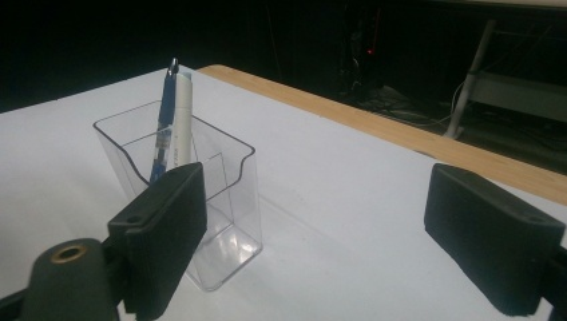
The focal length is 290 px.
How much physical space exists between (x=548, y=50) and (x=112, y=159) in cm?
202.8

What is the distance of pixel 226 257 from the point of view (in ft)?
0.697

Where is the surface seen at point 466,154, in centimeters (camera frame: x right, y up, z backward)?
(24.8, 0.9, -39.0)

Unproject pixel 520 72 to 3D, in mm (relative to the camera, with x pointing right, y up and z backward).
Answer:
(1308, 486, -1581)

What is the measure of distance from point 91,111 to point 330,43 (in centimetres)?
137.0

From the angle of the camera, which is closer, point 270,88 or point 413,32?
point 270,88

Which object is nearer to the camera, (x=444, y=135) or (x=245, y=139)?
(x=245, y=139)

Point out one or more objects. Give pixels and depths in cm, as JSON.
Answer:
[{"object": "pens", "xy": [169, 119], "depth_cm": 23.7}, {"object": "holder", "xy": [232, 234], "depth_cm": 20.5}]

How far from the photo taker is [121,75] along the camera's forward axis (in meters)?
0.964

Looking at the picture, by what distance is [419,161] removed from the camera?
0.352 meters

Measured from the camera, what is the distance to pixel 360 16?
194.0 centimetres

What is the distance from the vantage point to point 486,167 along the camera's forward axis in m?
0.365

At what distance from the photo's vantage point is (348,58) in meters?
1.904

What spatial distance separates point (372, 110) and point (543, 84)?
0.885 m

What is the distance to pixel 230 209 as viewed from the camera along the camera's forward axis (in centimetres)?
19.2

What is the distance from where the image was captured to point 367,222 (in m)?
0.273

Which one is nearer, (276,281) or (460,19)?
(276,281)

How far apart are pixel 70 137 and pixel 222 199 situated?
34.9cm
